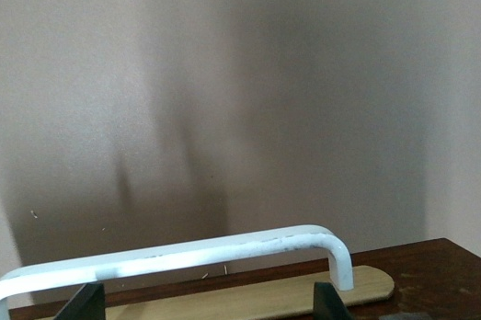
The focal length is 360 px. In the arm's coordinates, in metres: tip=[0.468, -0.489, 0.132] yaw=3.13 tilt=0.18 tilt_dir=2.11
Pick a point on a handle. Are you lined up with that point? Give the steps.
Handle: at (165, 257)
Where the gripper would land: (204, 193)
Error right in the image ≈ -0.019 m
Error up in the image ≈ 0.020 m (as if seen from straight overhead; perspective puts the point's pixel below the landing spot)
Image right, in the arm's axes = (cos(yaw), sin(yaw)) = (cos(3.13), sin(3.13)) = (-1.000, 0.012)
Image up, in the arm's axes = (-sin(yaw), cos(yaw)) = (-0.012, -1.000)
Move = error right * image right + error up * image up = -0.019 * (-1.000, 0.012) + 0.020 * (-0.012, -1.000) = (0.019, -0.020) m
New position = tip + move = (0.468, -0.489) + (0.019, -0.020) = (0.487, -0.509) m
Length of the move = sqrt(0.019^2 + (-0.020)^2) = 0.028 m
Lined up (within 0.02 m)? 0.028 >= 0.02, so no
